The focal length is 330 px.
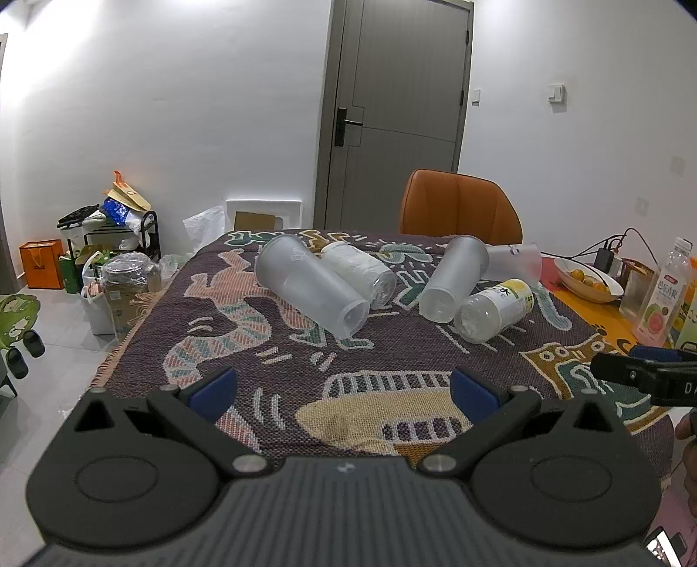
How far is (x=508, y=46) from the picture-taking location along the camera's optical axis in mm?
1153

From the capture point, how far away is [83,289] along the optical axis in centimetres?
121.2

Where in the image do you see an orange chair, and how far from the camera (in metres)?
[460, 210], 1.020 metres

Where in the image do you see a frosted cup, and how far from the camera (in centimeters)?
[309,286], 38.3 centimeters

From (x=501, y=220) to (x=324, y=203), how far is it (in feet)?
3.633

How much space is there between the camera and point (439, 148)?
1786mm

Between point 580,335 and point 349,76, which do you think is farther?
point 349,76

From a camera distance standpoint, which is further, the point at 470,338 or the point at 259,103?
the point at 259,103

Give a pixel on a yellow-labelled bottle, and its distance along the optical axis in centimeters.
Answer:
(497, 308), 36.6 centimeters

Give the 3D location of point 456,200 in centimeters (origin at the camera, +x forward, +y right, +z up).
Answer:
(101.2, 37.2, 30.3)

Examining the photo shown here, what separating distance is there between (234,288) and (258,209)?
4.800 ft

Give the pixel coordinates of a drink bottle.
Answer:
(664, 297)

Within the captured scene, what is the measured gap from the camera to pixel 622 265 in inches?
25.80

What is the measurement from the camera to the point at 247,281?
467 millimetres

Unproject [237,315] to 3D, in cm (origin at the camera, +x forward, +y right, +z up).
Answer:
(39.5, -13.7, -3.0)

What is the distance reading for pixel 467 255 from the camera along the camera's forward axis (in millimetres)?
483

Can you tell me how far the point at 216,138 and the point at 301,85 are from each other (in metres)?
0.553

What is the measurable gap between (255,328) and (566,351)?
41.3cm

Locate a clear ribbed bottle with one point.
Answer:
[360,273]

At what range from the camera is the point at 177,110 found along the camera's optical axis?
4.718ft

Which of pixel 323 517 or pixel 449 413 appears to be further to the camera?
pixel 449 413

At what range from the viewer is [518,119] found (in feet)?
4.021
